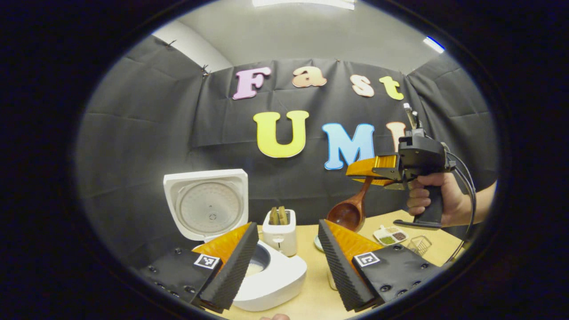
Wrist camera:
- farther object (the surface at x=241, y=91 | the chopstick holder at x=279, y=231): The surface at x=241, y=91
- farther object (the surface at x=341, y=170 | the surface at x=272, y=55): The surface at x=272, y=55
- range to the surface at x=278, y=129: 873 mm
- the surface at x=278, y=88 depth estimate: 881 mm
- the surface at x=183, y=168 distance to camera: 807 mm
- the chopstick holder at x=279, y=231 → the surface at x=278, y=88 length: 976 mm
